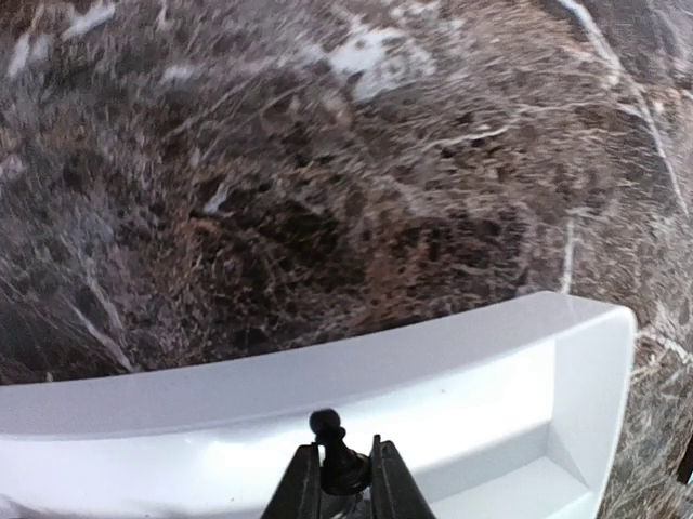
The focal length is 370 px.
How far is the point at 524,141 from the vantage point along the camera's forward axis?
0.115m

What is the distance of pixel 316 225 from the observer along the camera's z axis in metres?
0.105

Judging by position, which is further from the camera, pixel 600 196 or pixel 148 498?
pixel 600 196

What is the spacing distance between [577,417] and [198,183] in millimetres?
151

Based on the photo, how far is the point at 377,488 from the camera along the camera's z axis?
67 mm

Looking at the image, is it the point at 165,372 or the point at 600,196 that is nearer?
the point at 165,372

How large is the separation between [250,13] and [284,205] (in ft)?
0.202

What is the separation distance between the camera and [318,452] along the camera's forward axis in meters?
0.083

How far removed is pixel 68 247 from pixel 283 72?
0.082m

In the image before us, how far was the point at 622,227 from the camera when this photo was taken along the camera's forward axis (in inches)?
5.07

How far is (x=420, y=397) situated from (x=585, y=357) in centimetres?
6.0

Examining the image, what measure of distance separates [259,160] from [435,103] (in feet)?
0.189

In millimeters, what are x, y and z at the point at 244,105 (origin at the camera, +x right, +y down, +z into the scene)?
(-26, -44, 97)

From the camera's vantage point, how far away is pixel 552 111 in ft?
0.381

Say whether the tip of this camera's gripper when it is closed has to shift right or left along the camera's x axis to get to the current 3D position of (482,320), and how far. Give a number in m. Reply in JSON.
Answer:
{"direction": "right", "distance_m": 0.041}

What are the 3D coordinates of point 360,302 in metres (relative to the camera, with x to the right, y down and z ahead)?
(0.007, 0.012, 0.110)

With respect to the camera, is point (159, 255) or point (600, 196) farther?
point (600, 196)

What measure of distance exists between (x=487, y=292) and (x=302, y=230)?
6.5 centimetres

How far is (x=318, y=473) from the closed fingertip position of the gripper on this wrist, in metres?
0.022

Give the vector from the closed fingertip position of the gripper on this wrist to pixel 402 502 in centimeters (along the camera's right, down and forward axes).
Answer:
(1.0, -0.7, -3.1)

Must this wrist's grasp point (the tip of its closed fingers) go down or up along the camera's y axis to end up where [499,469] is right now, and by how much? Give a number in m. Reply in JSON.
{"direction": "down", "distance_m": 0.032}

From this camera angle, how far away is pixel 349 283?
10.8cm

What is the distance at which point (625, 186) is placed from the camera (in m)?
0.127

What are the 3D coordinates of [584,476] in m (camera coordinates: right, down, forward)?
(0.094, 0.082, 0.103)

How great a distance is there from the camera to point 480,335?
9.4 cm
